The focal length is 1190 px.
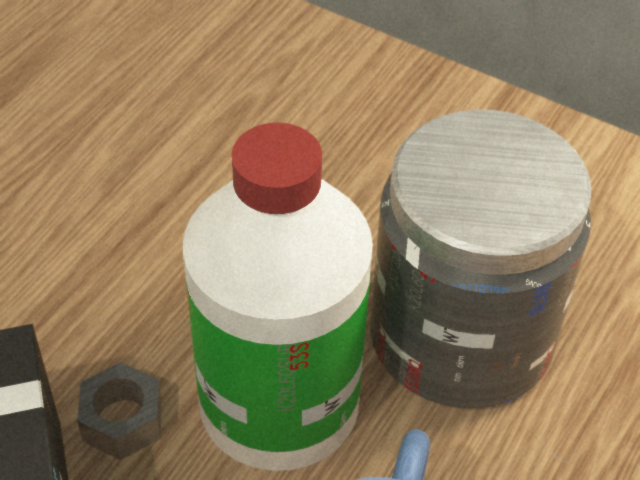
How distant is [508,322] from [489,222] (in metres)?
0.044

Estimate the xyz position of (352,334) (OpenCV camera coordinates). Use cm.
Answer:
(1.2, 3.5, 43.8)

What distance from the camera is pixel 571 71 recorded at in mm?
742

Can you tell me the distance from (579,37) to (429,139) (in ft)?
0.968

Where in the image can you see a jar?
(477, 256)

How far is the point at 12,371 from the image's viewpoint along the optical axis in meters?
0.428

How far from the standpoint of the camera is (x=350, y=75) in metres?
0.641

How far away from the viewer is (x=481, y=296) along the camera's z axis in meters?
0.442

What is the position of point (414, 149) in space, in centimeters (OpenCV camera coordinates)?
(3.6, -3.5, 45.9)

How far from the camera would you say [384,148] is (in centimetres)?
60.6

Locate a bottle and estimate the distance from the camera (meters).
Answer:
[278,303], 0.405 meters

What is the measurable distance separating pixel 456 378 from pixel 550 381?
0.182 feet

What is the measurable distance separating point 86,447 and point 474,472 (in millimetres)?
160

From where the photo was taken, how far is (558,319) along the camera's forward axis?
0.478m

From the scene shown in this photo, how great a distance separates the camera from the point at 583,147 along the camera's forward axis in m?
0.610

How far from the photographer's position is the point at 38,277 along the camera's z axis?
54.8 centimetres

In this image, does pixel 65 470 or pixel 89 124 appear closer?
pixel 65 470

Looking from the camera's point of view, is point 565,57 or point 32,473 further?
point 565,57

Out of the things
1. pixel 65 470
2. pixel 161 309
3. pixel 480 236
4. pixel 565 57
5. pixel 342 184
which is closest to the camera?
pixel 480 236
